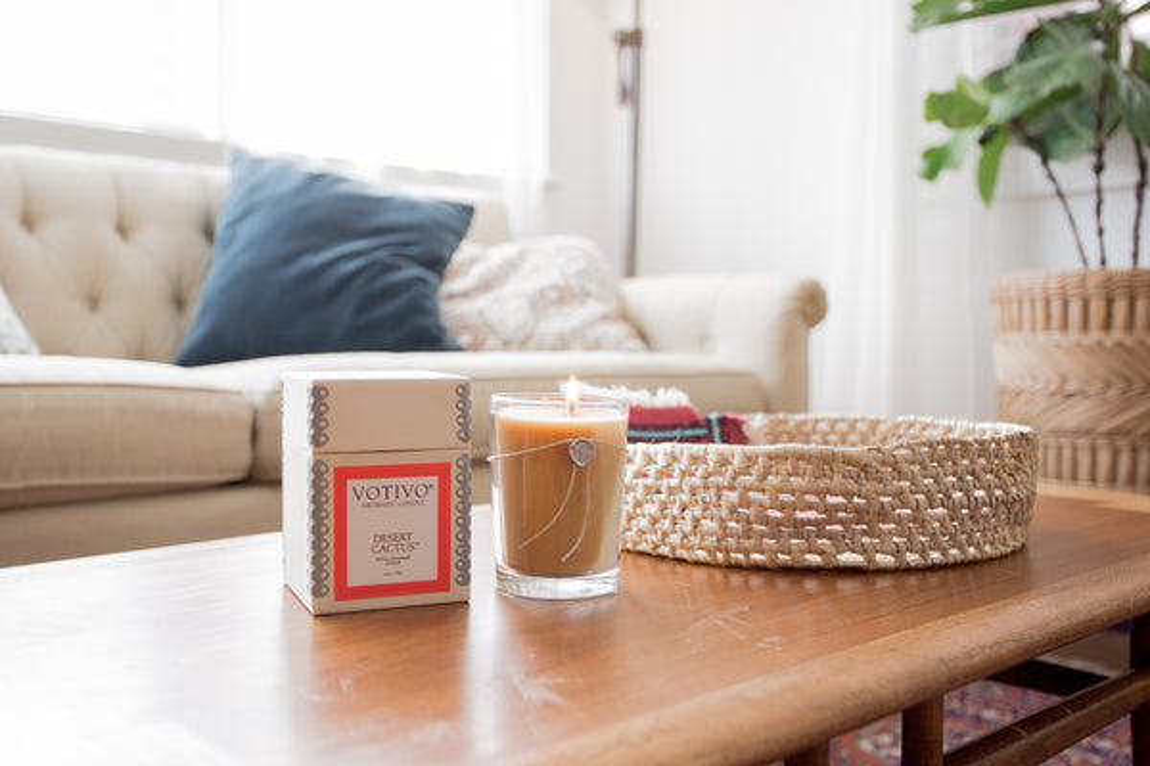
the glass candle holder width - 7 cm
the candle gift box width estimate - 10 cm
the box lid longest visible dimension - 10 cm
